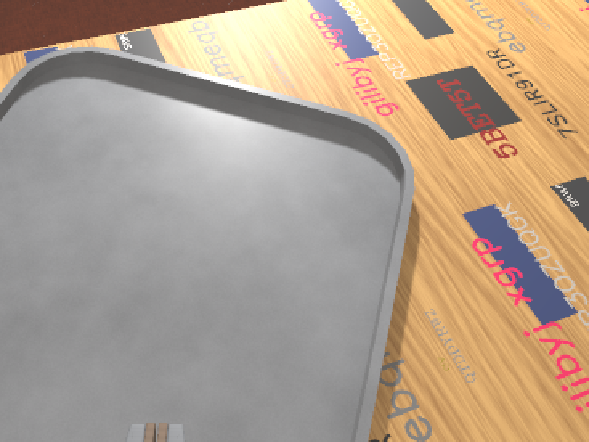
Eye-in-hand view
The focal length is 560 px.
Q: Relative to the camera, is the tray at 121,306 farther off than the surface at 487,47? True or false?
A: False
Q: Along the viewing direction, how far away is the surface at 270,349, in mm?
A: 264 millimetres
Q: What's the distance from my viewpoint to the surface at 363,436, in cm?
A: 23.9 centimetres
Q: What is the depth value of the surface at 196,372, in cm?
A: 25.1 centimetres
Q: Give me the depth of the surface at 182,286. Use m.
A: 0.275 metres
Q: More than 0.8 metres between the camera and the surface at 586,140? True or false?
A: False
